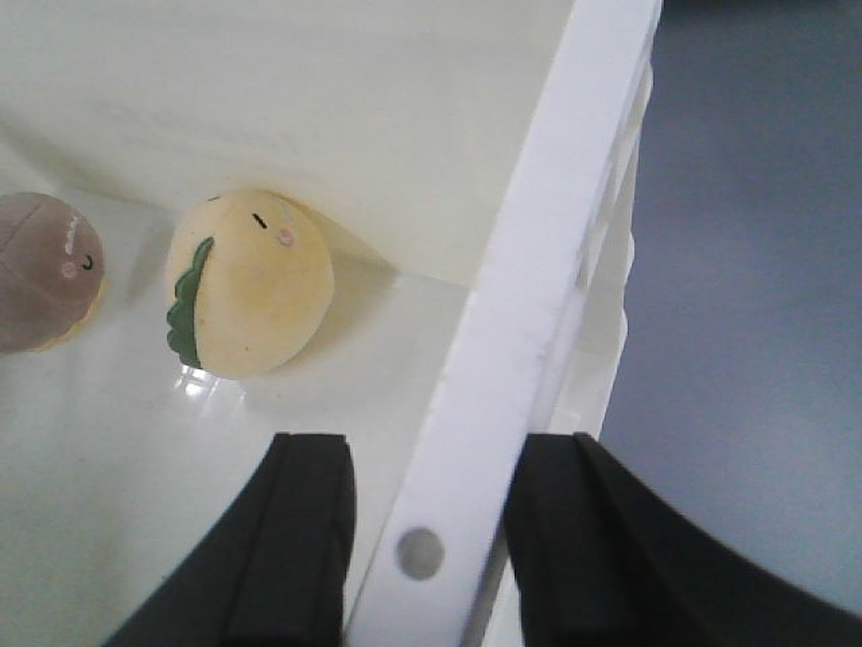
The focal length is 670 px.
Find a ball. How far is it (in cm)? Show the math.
Pixel: (47, 270)
Opposite edges: (53, 197), (53, 344)
Span in pixels = 344 - 197 = 147 px
Real span ≈ 8.2 cm
Depth = focal length * real span / span in pixels = 670 * 8.2 / 147 = 37.4 cm
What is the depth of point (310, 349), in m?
0.340
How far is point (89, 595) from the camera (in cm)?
32.6
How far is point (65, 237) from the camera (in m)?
0.368
